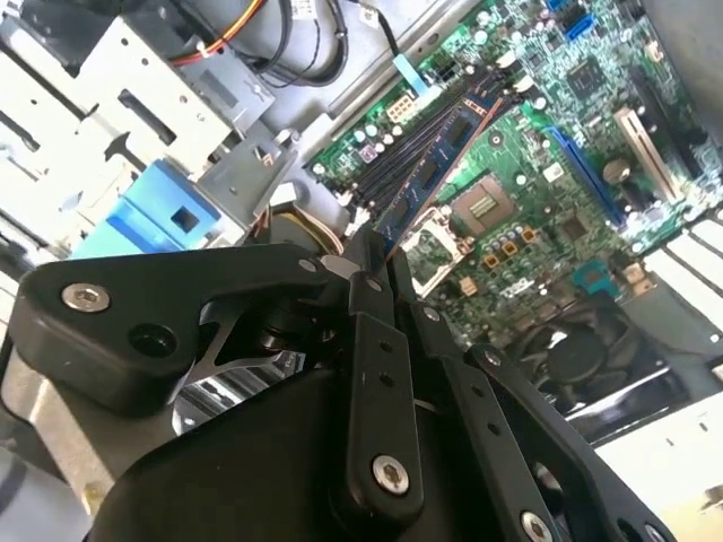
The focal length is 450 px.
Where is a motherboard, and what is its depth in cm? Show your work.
Position in the image: (593, 169)
Edge pixels: (440, 47), (650, 287)
Span in pixels = √((650 − 440)² + (287 − 47)²) = 319 px
Real span ≈ 25.3 cm
Distance from the camera = focal length × real span ÷ span in pixels = 450 × 25.3 ÷ 319 = 35.7 cm
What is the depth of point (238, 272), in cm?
9.4
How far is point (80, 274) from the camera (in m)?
0.073
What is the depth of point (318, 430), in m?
0.074
